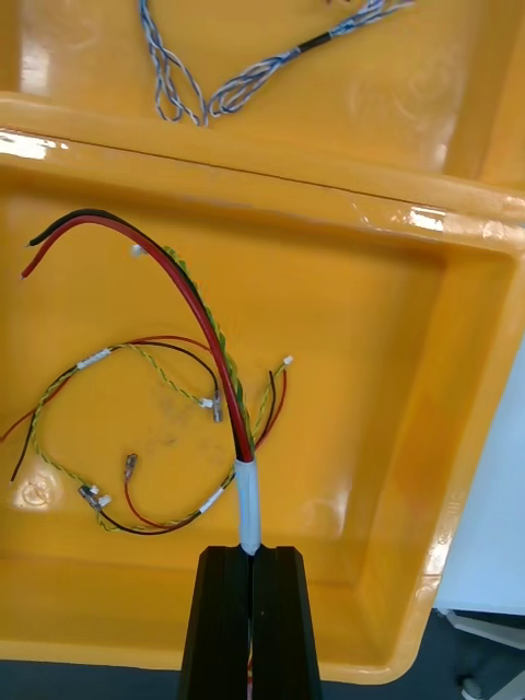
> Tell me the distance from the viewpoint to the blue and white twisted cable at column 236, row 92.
about 0.246 m
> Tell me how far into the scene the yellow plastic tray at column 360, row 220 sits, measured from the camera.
about 0.208 m
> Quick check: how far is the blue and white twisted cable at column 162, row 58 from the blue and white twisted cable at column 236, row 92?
about 0.045 m
